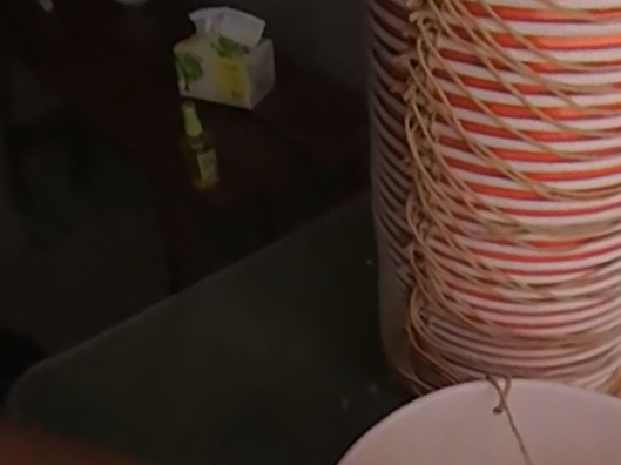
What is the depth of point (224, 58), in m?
1.102
